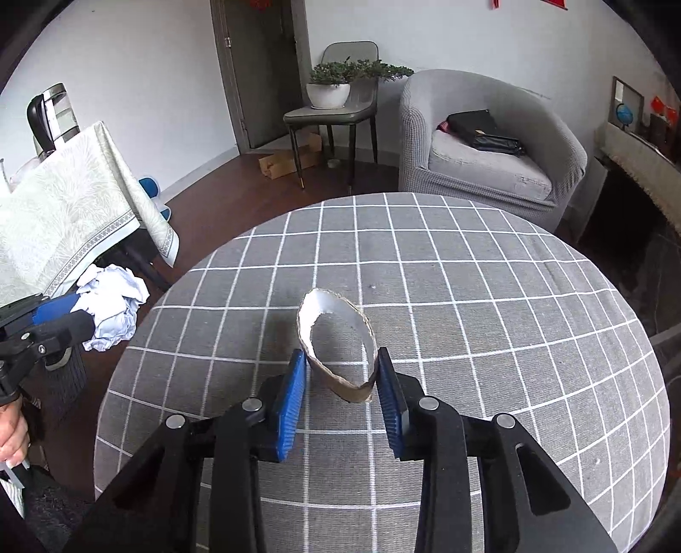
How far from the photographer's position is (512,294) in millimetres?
167

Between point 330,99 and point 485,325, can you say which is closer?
point 485,325

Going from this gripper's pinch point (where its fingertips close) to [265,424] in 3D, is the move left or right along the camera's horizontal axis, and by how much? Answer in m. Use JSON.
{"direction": "left", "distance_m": 0.024}

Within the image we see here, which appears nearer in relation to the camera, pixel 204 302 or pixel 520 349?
pixel 520 349

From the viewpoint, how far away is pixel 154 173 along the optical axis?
1.39 meters

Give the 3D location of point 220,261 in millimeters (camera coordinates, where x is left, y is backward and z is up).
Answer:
(104, -212, 22)

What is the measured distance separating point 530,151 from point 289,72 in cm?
231.3

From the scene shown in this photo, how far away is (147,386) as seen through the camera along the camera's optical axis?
5.37 inches

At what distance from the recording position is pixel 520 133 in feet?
2.58

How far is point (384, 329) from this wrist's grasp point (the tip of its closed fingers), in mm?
41

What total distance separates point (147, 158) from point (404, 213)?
1924 millimetres

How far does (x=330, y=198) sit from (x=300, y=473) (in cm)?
129.7

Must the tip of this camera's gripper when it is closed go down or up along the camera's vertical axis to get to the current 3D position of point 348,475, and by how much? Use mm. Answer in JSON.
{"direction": "down", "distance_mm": 55}

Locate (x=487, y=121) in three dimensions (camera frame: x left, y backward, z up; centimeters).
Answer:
(-67.1, -86.8, 75.0)

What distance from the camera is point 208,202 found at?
56.36 inches

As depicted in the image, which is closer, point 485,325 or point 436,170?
point 485,325

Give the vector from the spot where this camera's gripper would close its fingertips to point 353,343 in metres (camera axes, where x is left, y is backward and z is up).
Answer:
(-0.007, -0.025, 0.002)

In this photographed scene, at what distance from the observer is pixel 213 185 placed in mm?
1604

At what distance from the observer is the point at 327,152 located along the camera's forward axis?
1.56m

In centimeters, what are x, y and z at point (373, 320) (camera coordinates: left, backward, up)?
(-2.1, -16.4, -2.1)

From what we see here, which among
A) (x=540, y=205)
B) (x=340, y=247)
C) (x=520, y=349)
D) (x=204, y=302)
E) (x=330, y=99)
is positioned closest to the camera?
(x=520, y=349)

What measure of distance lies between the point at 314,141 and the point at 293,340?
1.67 metres

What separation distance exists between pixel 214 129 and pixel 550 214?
2.28 meters

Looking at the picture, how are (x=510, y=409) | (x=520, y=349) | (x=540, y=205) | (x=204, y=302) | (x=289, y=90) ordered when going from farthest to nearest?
(x=289, y=90) > (x=540, y=205) > (x=204, y=302) > (x=520, y=349) > (x=510, y=409)

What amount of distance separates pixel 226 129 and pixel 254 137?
0.30 metres

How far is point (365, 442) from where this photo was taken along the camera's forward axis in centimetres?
11.5

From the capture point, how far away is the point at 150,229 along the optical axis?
1.627ft
